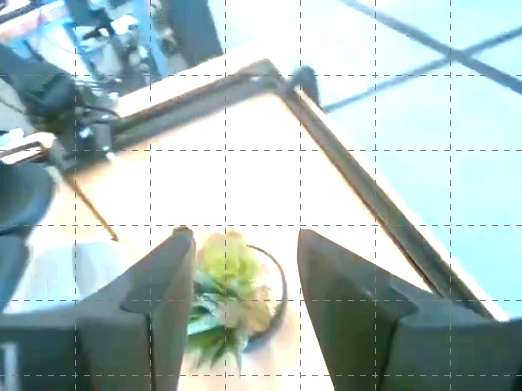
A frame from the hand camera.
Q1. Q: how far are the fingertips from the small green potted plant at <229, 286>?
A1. 20.2 cm

